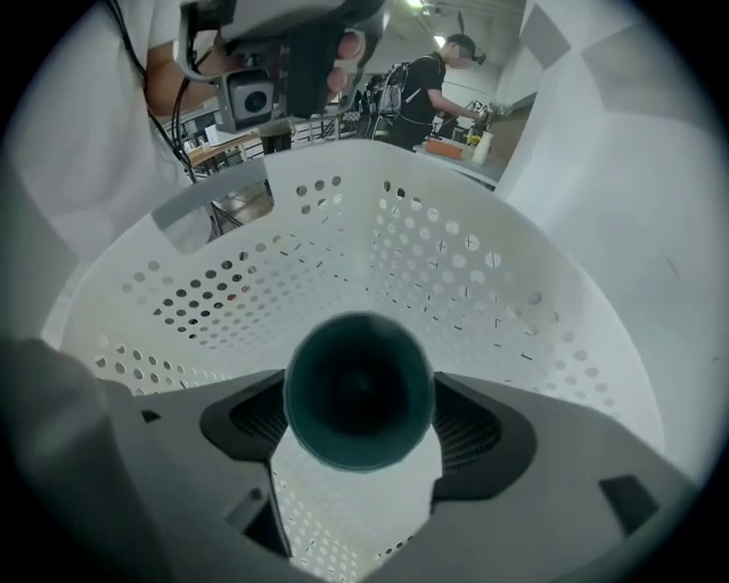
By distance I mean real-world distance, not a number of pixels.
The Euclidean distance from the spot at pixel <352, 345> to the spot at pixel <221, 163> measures 360.7 centimeters.
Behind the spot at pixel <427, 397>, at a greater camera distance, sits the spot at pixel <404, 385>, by 2.1 centimeters.
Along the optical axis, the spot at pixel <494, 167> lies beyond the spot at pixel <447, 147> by 14.3 centimeters.
